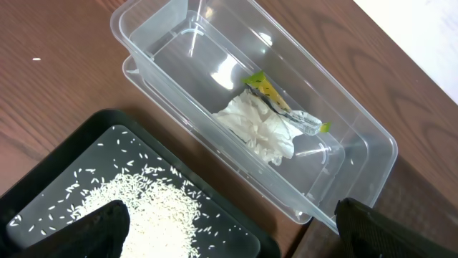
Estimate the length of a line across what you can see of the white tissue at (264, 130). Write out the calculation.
True span ~ 10.5 cm
Edges: (231, 100), (292, 155)
Span in the image = sqrt((292 - 231)**2 + (155 - 100)**2) = 82 px
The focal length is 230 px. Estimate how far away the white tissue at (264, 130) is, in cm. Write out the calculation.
Distance from the camera = focal length * true span / span in the image = 230 * 10.5 / 82 = 29.5 cm
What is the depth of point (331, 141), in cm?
35.3
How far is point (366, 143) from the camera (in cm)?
29.7
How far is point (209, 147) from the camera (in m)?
0.31
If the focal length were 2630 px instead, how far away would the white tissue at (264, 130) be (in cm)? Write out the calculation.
Distance from the camera = focal length * true span / span in the image = 2630 * 10.5 / 82 = 336.8 cm
